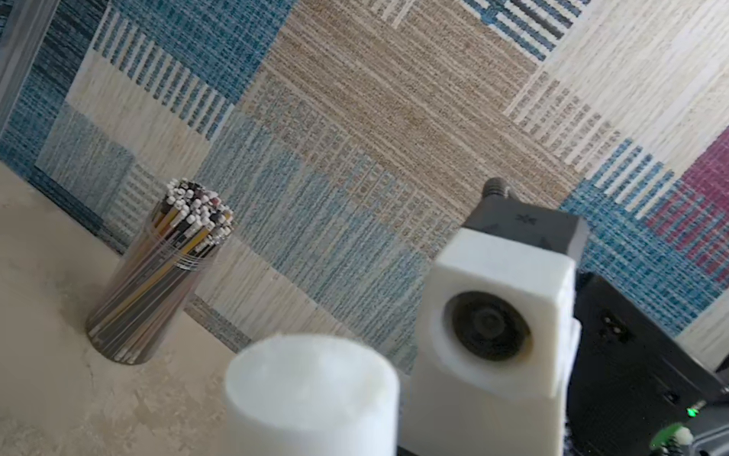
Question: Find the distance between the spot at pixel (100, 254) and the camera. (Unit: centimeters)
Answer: 64.5

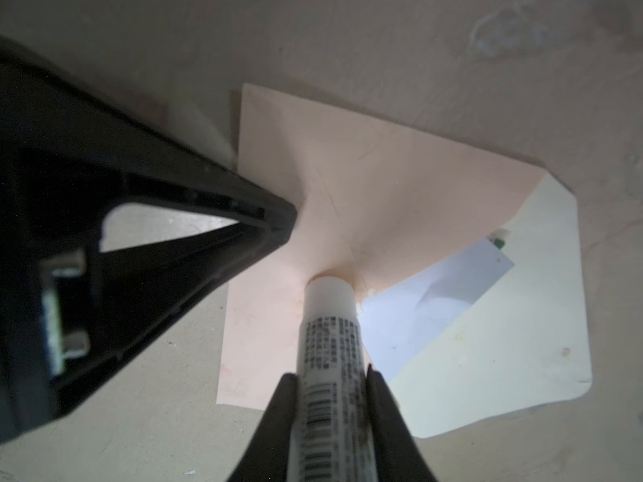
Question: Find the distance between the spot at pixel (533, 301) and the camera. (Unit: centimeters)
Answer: 12.6

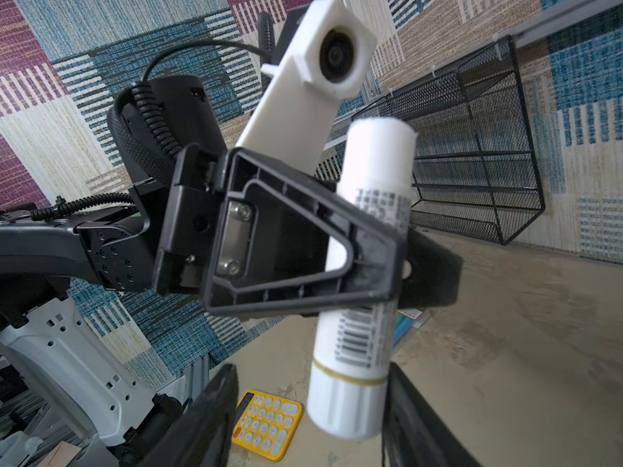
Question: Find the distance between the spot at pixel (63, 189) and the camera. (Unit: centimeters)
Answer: 56.0

